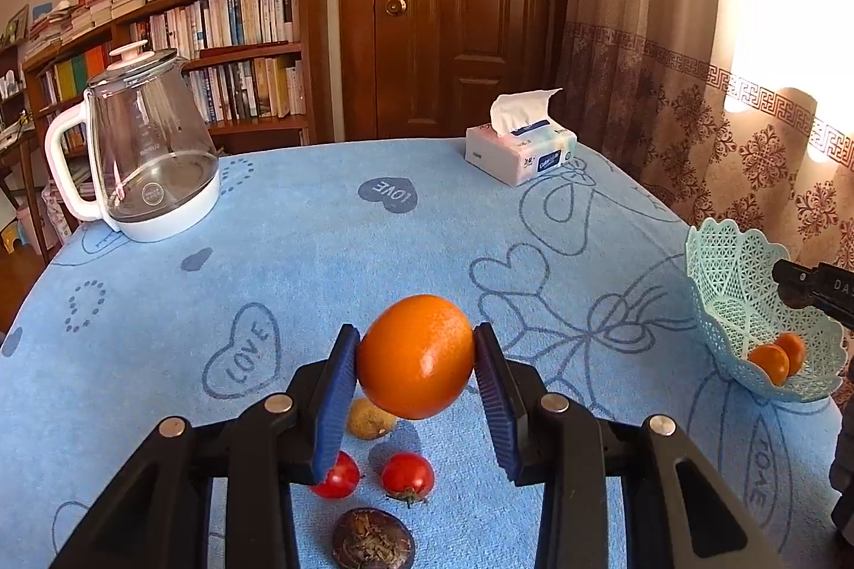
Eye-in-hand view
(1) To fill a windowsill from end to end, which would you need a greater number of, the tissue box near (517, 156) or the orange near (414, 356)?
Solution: the orange
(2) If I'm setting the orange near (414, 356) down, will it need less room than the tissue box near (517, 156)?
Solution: yes
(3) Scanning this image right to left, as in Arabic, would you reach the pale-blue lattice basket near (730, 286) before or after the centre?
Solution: before
